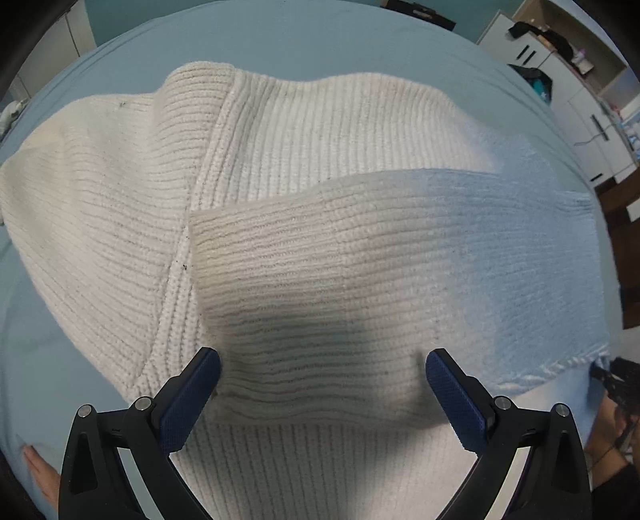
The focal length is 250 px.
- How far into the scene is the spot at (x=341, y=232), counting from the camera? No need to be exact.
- approximately 0.12 m
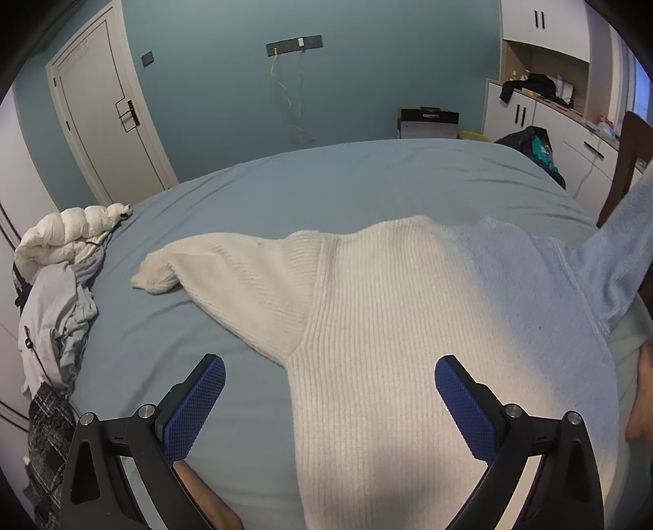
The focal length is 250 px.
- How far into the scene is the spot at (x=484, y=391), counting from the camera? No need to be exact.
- approximately 0.08 m
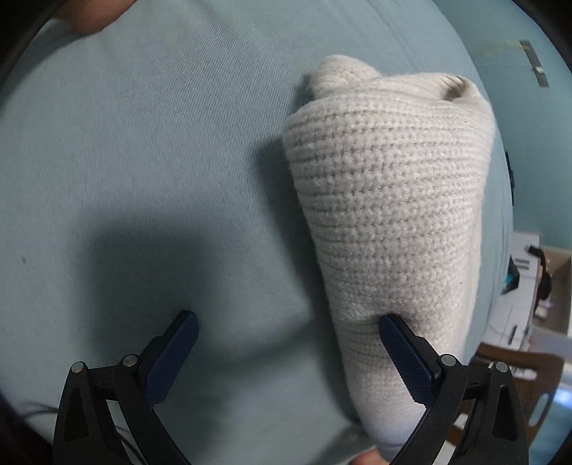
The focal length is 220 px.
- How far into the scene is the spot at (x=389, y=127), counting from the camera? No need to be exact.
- approximately 0.06 m
